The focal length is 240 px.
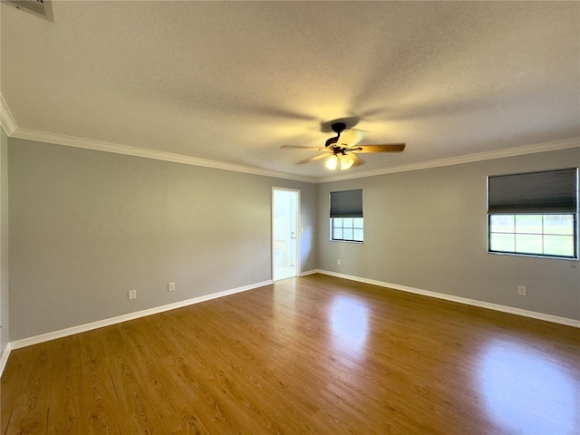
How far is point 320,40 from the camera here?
4.51ft

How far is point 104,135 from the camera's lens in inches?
113

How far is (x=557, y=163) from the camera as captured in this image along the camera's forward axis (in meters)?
3.19

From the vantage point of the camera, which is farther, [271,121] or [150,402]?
[271,121]

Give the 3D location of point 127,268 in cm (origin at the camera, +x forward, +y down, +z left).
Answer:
(336, 73, 231)

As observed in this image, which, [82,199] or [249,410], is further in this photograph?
[82,199]

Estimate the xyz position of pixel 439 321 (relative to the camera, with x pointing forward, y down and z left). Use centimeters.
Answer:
(326, 143, -207)

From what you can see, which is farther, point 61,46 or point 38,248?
point 38,248

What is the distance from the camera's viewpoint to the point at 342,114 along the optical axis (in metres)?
2.30

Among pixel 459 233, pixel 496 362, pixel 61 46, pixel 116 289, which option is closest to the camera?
pixel 61 46

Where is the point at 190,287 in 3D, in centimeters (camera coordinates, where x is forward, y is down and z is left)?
(398, 118, 167)

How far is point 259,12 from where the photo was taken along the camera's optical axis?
1.20 m

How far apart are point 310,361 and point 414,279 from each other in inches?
119

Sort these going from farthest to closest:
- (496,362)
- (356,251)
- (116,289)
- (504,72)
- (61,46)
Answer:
(356,251)
(116,289)
(496,362)
(504,72)
(61,46)

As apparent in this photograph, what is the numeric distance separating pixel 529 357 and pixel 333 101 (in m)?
3.20

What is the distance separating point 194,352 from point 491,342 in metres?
3.35

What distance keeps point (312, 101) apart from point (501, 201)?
353 centimetres

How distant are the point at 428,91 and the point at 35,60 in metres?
2.79

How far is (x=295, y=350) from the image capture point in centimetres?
259

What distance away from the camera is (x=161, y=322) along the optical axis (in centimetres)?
330

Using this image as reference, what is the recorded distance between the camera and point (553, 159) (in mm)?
3221

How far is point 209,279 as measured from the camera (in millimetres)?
4207

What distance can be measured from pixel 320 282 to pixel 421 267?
203 cm
